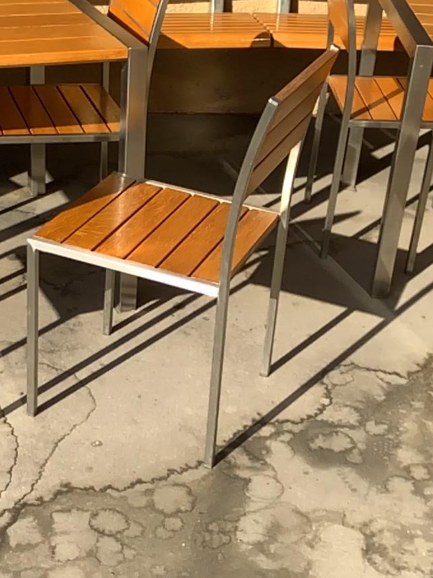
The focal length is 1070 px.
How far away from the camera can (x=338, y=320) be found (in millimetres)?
3033

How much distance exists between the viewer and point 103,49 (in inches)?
103

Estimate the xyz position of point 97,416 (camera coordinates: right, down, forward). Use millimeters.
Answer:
(-281, 301, 2527)

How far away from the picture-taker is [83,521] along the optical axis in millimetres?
2203

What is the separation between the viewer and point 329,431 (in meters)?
2.57

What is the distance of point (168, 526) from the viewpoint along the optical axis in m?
2.22

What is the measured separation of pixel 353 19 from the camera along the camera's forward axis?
12.8 feet

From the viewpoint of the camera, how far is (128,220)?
2439mm

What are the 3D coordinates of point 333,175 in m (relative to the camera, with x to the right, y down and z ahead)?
(0.42, -0.40, 3.88)

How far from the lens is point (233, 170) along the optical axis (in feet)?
13.7

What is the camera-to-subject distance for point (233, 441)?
2490 mm

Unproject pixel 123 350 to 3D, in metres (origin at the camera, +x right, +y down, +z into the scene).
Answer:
(-0.24, 0.16, 2.77)
